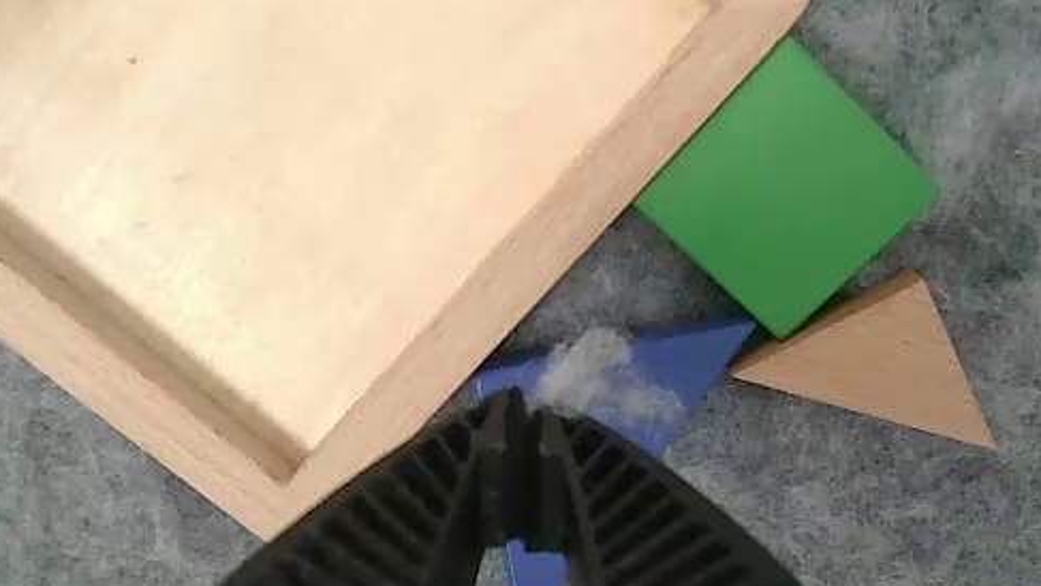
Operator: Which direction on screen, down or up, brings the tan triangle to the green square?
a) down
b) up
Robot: b
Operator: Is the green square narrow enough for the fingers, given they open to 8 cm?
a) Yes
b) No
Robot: a
